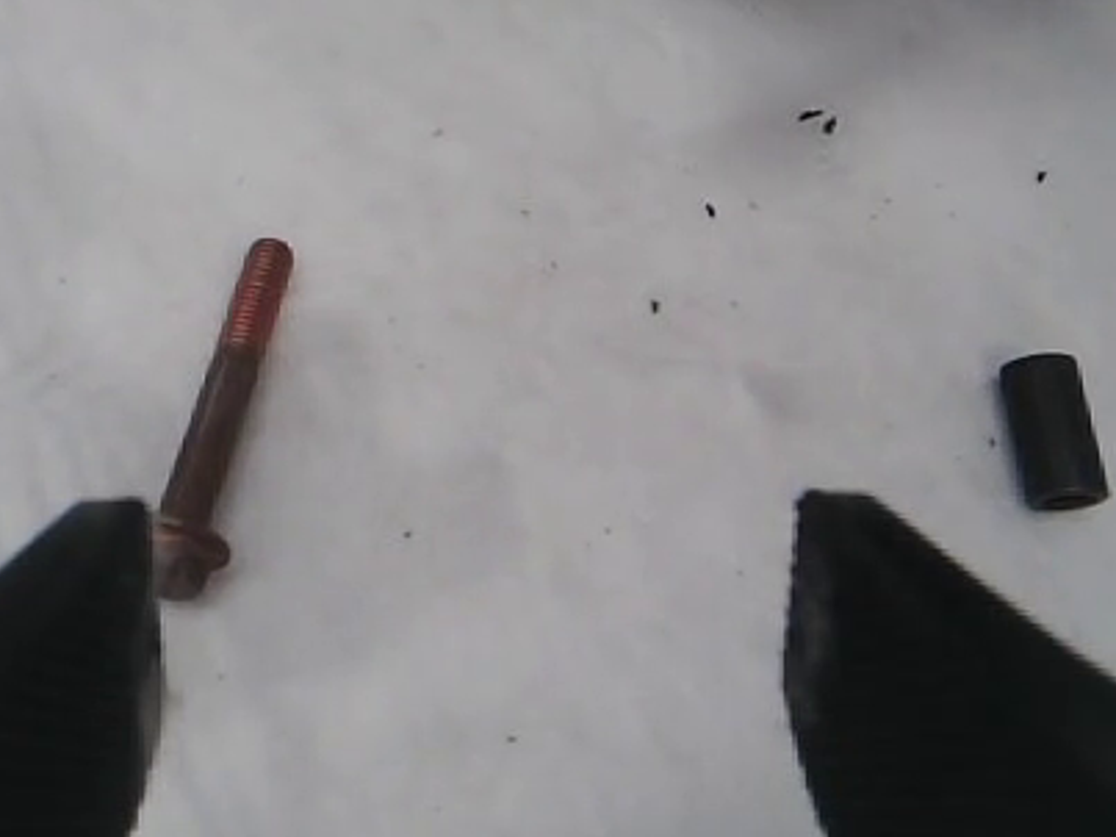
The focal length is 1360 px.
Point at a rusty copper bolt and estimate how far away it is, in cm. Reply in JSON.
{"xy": [192, 552], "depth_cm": 24.0}
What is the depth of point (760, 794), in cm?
27.0
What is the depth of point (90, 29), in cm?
29.6
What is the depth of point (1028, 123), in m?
0.381
